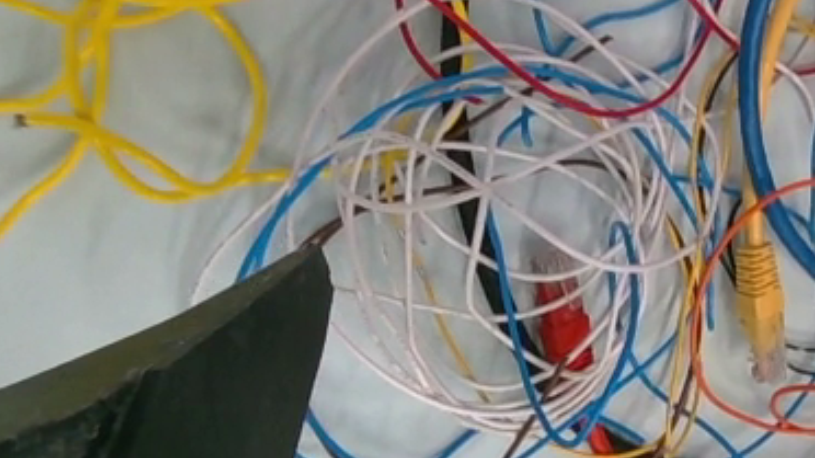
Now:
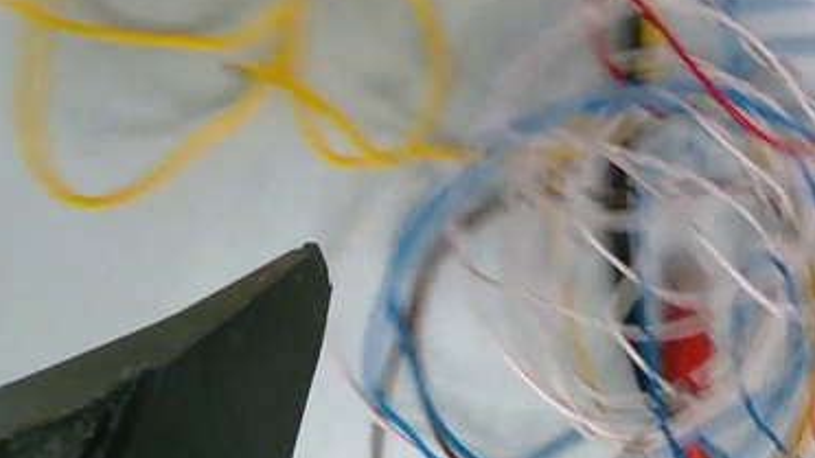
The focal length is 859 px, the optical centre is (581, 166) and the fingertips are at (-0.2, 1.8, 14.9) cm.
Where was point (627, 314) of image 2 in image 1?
[494, 303]
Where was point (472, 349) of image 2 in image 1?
[341, 361]
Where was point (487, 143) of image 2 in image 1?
[318, 157]
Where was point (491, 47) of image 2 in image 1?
[308, 63]
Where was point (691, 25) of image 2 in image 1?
[503, 14]
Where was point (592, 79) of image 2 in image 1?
[414, 81]
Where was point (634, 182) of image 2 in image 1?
[473, 174]
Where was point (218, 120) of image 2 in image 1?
[48, 176]
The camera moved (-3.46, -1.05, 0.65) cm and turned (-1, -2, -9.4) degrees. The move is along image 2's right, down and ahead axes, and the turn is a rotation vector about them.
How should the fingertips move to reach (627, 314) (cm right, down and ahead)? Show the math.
Match in image 1: (494, 303)
Lens distortion: small
Without the rotation = (494, 303) rotated by (1, 2, 9.4) degrees = (504, 274)
Parallax in x = 504 - 627 = -123 px
Pixels from centre = 504 - 581 = -77 px
Depth = (focal length × move right - pixels from centre × move ahead) / parallax = (859 × (-3.46) - (-77) × 0.65) / (-123) = (-2972.14 - (-50.05)) / (-123) = -2922.09 / (-123) = 23.8 cm
Right of the camera = (x - centre x) × depth / focal length = (627 - 581) × 23.8 / 859 = 1.3 cm
Down from the camera = (y - centre y) × depth / focal length = (314 - 166) × 23.8 / 859 = 4.1 cm
From the fingertips = (right, down, depth) - fingertips = (1.3, 4.1, 23.8) - (-0.2, 1.8, 14.9) = (1.5, 2.3, 8.9) cm
Between the fingers? no
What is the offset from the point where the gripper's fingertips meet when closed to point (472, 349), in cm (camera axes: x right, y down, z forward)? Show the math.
Match in image 1: (341, 361)
Lens distortion: small
Without the rotation = (341, 361) rotated by (1, 2, 9.4) degrees = (347, 305)
Parallax in x = 347 - 472 = -125 px
Pixels from centre = 347 - 581 = -234 px
Depth = (focal length × move right - pixels from centre × move ahead) / parallax = (859 × (-3.46) - (-234) × 0.65) / (-125) = (-2972.14 - (-152.1)) / (-125) = -2820.04 / (-125) = 22.6 cm
Right of the camera = (x - centre x) × depth / focal length = (472 - 581) × 22.6 / 859 = -2.9 cm
Down from the camera = (y - centre y) × depth / focal length = (349 - 166) × 22.6 / 859 = 4.8 cm
From the fingertips = (right, down, depth) - fingertips = (-2.9, 4.8, 22.6) - (-0.2, 1.8, 14.9) = (-2.7, 3.0, 7.7) cm
Between the fingers? no
